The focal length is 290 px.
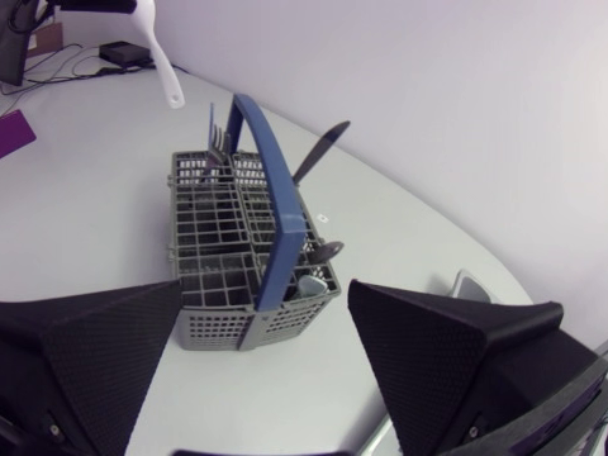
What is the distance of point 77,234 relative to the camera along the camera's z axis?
12.74 inches

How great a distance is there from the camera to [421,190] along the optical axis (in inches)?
26.50

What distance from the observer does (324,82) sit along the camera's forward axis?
2.120ft

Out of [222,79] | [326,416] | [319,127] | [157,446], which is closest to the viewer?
[157,446]

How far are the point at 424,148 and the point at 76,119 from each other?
2.743 ft

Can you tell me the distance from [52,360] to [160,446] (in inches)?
10.94

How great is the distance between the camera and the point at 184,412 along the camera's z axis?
23.8cm

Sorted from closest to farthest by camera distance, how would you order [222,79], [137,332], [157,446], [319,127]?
1. [137,332]
2. [157,446]
3. [319,127]
4. [222,79]

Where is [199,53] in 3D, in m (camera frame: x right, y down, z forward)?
(-0.325, -0.566, 0.764)

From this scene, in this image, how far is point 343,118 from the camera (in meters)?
0.676

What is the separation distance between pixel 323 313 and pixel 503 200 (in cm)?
52.0

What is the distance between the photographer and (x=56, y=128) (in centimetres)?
45.1

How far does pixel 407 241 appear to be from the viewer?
0.543m

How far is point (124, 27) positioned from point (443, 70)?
4.105ft

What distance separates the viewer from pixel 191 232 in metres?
0.259

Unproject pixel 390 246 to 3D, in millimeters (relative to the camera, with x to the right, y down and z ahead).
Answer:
(161, 35, 517)

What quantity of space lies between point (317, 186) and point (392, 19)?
1.351 feet

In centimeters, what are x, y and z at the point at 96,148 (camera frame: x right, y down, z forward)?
(-41.0, -15.7, 45.1)

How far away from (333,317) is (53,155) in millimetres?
598

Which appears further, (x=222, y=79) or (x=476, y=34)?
(x=222, y=79)

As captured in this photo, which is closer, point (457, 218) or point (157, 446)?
point (157, 446)

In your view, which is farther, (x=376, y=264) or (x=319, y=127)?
(x=319, y=127)

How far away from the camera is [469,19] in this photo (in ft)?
1.311
